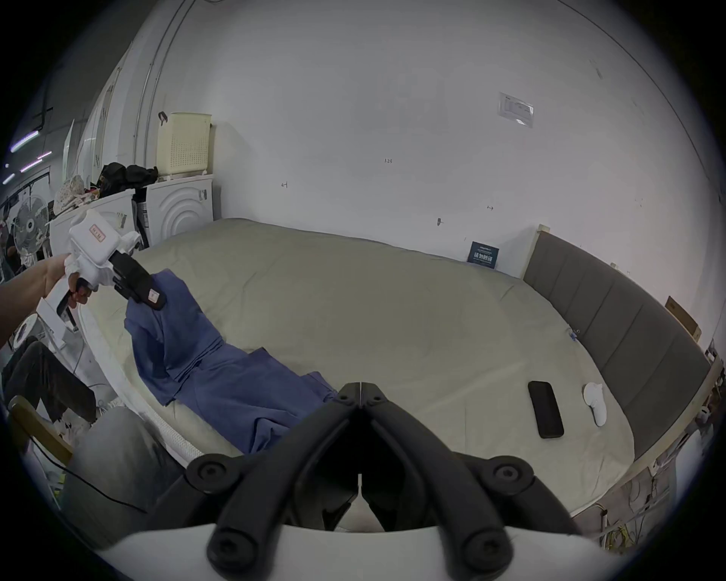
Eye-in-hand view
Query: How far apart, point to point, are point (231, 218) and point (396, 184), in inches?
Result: Around 49.6 in, point to point.
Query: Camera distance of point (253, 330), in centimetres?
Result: 43.4 cm, roughly.
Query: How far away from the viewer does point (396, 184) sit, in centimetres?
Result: Maybe 108.7 cm.
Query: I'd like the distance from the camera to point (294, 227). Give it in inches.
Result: 52.7 in.
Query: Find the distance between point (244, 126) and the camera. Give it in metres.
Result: 1.069 m from the camera.
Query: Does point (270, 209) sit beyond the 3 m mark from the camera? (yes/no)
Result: No
